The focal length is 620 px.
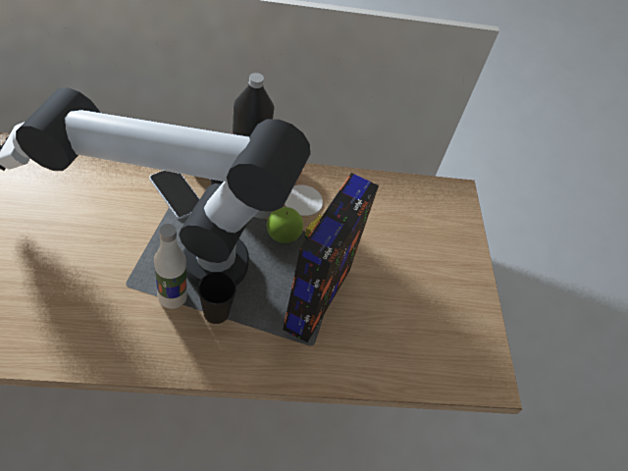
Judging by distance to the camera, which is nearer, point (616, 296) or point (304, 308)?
point (304, 308)

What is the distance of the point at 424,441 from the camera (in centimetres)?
183.6

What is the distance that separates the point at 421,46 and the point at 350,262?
0.656 metres

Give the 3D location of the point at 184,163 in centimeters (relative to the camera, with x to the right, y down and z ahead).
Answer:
(-22.4, -12.5, 107.9)

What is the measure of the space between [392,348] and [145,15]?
1018 millimetres

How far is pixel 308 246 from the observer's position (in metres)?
1.073

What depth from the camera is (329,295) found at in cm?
126.3

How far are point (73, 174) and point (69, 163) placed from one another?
33.2 centimetres

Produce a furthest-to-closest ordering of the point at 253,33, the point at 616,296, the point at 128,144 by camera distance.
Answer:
the point at 616,296 > the point at 253,33 > the point at 128,144

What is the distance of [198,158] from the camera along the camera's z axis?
1066 millimetres

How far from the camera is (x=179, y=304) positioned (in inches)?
50.83

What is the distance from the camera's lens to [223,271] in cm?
132.5

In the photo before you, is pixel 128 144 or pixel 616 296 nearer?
pixel 128 144

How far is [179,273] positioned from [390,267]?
1.629ft

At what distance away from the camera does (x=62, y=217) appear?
1392 millimetres

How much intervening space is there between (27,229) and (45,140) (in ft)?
1.035

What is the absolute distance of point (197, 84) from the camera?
1738mm

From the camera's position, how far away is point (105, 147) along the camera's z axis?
1.118 m

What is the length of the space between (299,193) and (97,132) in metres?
0.549

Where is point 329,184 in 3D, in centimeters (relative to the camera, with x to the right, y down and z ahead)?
(3.8, -12.7, 156.5)

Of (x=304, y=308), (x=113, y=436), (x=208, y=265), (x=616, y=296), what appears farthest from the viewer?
(x=616, y=296)

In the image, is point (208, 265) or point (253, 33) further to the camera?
point (253, 33)

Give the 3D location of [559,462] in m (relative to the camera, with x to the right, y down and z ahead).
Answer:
(0.733, 0.678, 1.856)
